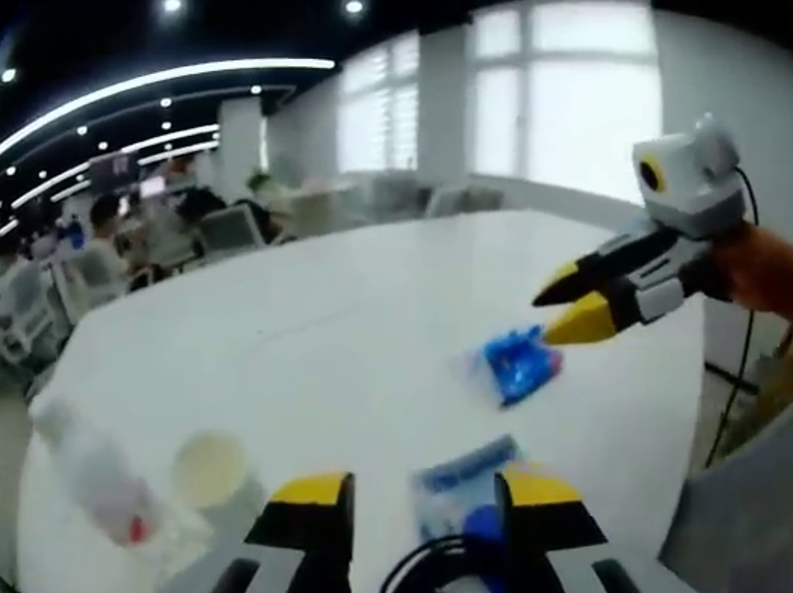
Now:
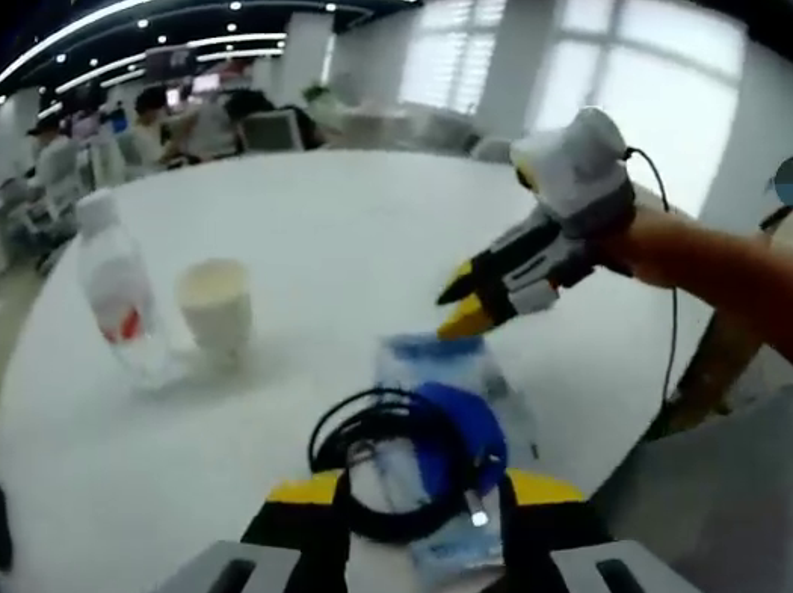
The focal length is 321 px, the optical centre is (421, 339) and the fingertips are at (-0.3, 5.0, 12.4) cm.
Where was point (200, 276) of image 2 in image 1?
[197, 467]
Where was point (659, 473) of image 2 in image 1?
[704, 511]
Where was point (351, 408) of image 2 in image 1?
[408, 565]
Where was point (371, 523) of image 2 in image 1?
out of view
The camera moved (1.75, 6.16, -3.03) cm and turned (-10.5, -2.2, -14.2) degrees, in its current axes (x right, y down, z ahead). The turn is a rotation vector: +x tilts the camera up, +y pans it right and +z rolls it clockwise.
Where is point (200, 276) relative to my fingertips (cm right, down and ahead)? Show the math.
In image 1: (197, 467)
Lens distortion: too large to triangulate
Estimated depth ≈ 21.8 cm
Right of the camera ≈ -18.6 cm
Down from the camera ≈ -5.3 cm
From the fingertips = (right, down, depth) − fingertips = (-18.6, -5.3, 21.8) − (-0.3, 5.0, 12.4) = (-18.3, -10.3, 9.4) cm
Between the fingers? no
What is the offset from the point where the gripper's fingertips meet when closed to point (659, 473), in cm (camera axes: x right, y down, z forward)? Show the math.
In image 1: (704, 511)
Lens distortion: too large to triangulate
Estimated depth ≈ 21.6 cm
Right of the camera ≈ 21.9 cm
Down from the camera ≈ 12.3 cm
From the fingertips = (right, down, depth) − fingertips = (21.9, 12.3, 21.6) − (-0.3, 5.0, 12.4) = (22.2, 7.3, 9.2) cm
Between the fingers? no
